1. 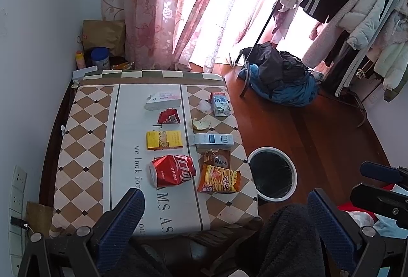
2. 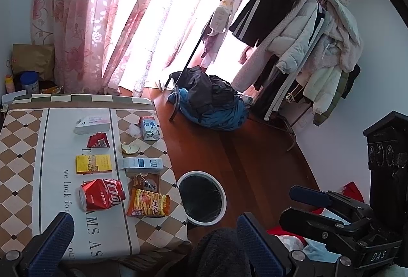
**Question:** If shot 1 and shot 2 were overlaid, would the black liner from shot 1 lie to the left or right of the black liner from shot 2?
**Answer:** right

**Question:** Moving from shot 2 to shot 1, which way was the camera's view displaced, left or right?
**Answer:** left

